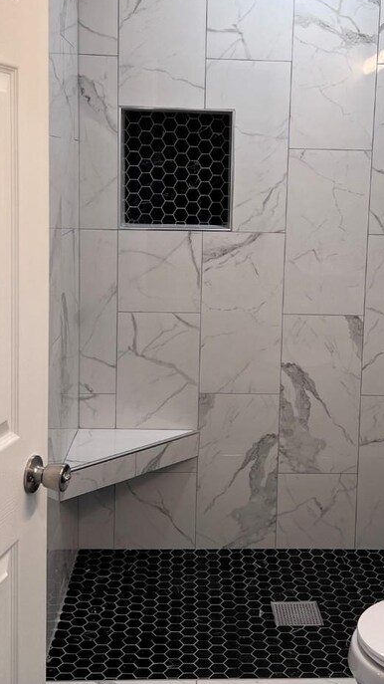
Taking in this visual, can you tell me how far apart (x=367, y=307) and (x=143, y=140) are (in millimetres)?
1019

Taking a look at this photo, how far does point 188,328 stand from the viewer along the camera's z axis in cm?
312

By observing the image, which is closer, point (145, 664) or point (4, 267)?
point (4, 267)

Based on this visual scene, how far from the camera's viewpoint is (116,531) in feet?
10.7

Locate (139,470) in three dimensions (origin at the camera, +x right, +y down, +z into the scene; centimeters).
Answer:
(-18, 44, 300)

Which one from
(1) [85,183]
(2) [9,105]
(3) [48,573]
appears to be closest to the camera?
(2) [9,105]

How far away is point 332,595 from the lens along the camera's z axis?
2.94 metres

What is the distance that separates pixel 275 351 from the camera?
3147mm

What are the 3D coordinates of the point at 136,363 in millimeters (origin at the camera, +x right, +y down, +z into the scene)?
(-201, 77, 3152)

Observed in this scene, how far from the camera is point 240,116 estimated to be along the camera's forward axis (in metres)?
2.97

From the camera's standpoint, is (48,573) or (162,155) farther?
(162,155)

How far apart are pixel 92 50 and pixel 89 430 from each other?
1.36 meters

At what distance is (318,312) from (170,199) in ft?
2.24

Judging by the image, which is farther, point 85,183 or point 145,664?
point 85,183

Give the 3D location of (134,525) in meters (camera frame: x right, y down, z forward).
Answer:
(-0.21, 0.67, 3.26)

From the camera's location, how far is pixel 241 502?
3.24 metres

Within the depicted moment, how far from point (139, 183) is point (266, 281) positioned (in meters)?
0.58

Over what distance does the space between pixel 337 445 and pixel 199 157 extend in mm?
1181

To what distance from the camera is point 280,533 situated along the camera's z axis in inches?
129

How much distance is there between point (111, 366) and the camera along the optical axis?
3151 millimetres

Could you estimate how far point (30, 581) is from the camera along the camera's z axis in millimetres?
1556

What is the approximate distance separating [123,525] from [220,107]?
1573 mm

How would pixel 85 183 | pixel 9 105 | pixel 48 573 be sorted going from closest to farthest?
1. pixel 9 105
2. pixel 48 573
3. pixel 85 183
